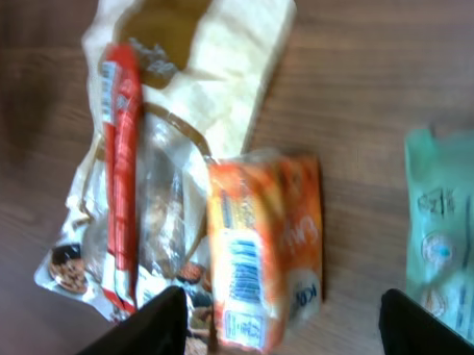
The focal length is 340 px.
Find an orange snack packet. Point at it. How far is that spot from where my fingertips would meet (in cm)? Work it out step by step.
Where the fingertips would meet: pixel (285, 305), depth ≈ 9.5 cm
Orange snack packet: pixel (265, 210), depth ≈ 12.4 cm
Ahead = object depth - fingertip depth = 12.4 - 9.5 = 2.9 cm
Right of the fingertips ≈ -0.8 cm
Down from the fingertips ≈ -2.4 cm
Straight-line distance = √(ahead² + right² + down²) = √(2.9² + (-0.8)² + (-2.4)²) = 3.8 cm
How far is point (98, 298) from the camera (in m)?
0.226
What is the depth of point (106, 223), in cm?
22.2
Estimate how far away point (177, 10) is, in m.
0.180
